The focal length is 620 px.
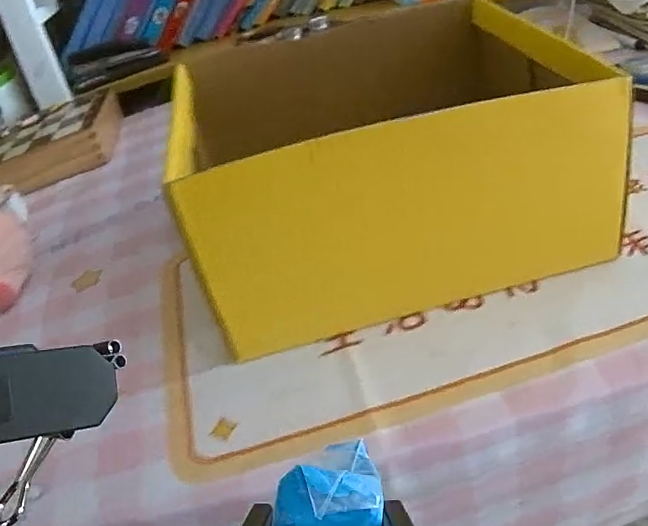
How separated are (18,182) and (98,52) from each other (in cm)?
24.2

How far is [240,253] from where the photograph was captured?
0.305 metres

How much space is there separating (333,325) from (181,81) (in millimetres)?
202

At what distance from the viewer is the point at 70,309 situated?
42.8 cm

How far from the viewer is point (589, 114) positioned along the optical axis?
294 mm

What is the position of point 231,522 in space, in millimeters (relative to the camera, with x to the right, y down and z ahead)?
(-45, 121, 276)

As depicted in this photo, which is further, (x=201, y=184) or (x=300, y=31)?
(x=300, y=31)

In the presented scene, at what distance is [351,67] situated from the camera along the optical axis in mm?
472

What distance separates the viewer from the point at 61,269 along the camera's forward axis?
47.9cm

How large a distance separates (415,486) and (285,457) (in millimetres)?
64

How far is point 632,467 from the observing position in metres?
0.318

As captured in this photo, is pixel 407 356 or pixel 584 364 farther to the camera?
pixel 407 356

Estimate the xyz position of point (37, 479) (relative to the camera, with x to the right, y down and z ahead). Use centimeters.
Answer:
(-16.0, 11.4, 30.6)

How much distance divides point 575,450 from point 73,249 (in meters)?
0.414

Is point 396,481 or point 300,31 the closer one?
point 396,481

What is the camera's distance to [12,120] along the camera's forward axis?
0.790 m

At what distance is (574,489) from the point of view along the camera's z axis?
0.314m

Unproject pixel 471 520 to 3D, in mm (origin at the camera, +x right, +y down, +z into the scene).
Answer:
(79, 136, 308)

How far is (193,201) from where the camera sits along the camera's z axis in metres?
0.284

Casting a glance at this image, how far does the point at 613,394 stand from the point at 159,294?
0.291 metres

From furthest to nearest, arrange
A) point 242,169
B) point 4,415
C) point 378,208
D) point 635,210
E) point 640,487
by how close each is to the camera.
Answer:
point 635,210, point 640,487, point 378,208, point 242,169, point 4,415

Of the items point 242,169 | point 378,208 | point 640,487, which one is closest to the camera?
point 242,169
